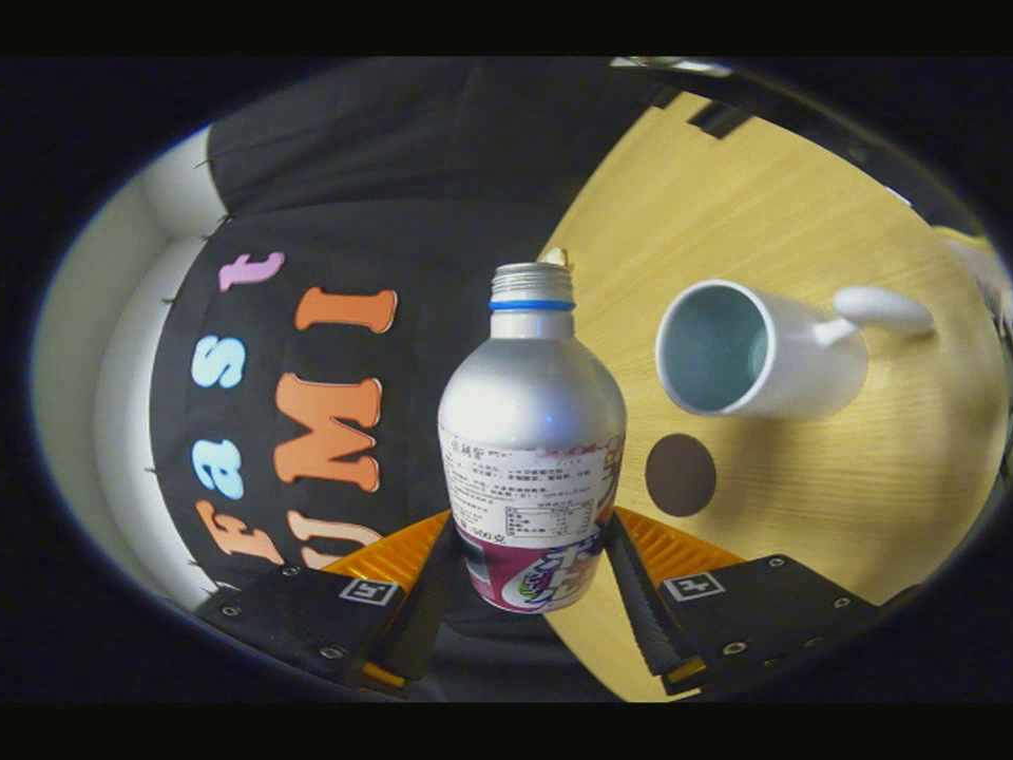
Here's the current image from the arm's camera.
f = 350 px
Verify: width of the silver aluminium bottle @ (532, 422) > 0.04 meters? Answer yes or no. yes
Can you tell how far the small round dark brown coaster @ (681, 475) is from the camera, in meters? 0.215 meters
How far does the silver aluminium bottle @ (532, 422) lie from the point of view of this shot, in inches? 3.6 inches
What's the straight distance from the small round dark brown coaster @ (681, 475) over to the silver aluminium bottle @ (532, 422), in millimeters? 174 millimeters
